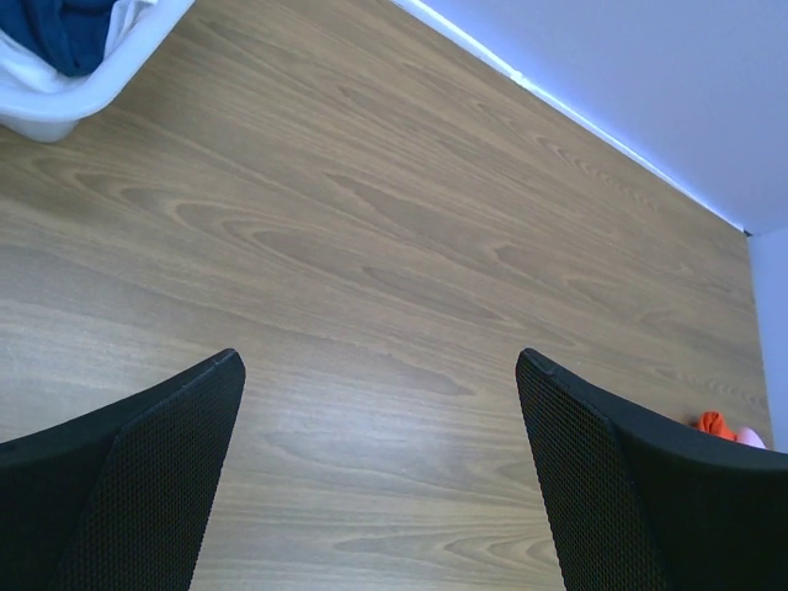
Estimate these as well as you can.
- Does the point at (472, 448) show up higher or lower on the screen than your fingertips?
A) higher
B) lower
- B)
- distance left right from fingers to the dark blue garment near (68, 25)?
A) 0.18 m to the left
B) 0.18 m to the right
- A)
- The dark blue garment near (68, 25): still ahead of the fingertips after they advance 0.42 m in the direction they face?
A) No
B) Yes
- A)
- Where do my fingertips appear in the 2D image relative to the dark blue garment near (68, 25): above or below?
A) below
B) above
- A)
